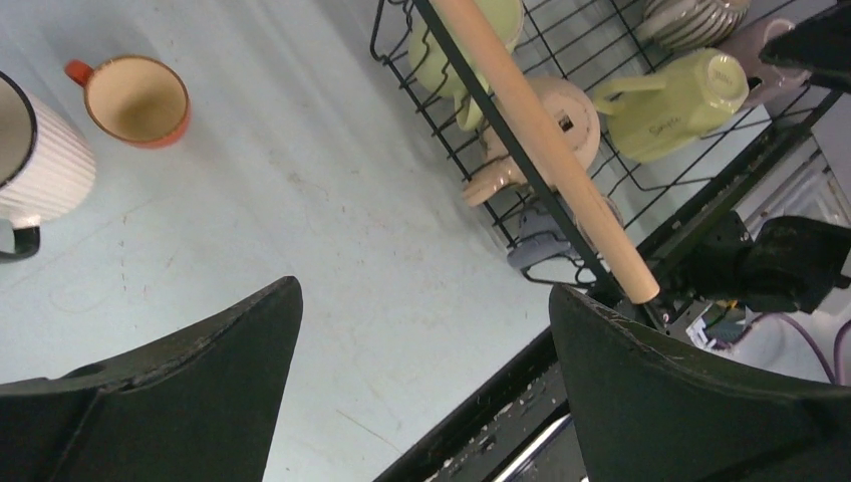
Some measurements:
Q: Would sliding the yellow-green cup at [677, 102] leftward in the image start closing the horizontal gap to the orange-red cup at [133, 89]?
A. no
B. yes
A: B
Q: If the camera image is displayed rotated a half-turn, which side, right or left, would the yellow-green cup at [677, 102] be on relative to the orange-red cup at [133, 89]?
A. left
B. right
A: A
